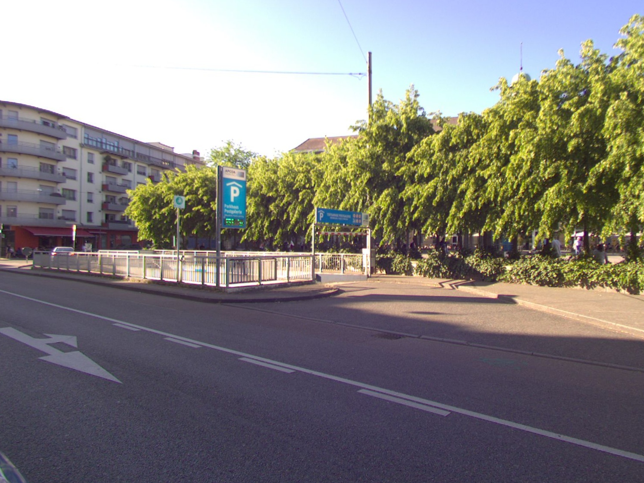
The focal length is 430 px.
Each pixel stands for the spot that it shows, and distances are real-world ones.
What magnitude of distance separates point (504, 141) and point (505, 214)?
2.53m

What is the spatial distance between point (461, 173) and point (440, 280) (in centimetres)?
421

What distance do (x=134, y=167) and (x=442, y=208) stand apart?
65.8m

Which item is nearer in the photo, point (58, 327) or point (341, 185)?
point (58, 327)

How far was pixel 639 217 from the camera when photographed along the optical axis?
11596mm

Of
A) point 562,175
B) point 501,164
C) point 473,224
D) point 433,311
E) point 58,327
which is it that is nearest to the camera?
point 58,327

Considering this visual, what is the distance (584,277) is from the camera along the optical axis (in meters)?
13.3

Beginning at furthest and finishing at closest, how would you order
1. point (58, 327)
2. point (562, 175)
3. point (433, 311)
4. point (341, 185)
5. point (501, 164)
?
point (341, 185) > point (501, 164) > point (562, 175) > point (433, 311) > point (58, 327)

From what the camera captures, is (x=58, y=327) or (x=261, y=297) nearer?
(x=58, y=327)

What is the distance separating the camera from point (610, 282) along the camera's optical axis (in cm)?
1271

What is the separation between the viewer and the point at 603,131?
39.1ft

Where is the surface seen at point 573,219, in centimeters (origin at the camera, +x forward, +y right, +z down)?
(1334, 789, -66)

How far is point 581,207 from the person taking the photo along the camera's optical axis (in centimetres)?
1349

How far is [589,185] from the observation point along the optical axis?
12205 millimetres

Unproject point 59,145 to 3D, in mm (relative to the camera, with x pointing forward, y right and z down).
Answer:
(57745, -34907, -12532)

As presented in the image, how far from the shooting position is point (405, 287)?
627 inches

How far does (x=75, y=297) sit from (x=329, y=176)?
13975mm

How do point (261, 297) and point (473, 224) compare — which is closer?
point (261, 297)

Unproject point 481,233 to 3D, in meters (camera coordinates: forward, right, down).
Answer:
(17.69, 6.61, -0.35)

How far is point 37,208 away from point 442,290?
56978 millimetres

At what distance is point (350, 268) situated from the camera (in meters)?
23.7

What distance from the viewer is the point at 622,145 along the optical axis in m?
10.6

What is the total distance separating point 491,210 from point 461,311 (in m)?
6.81
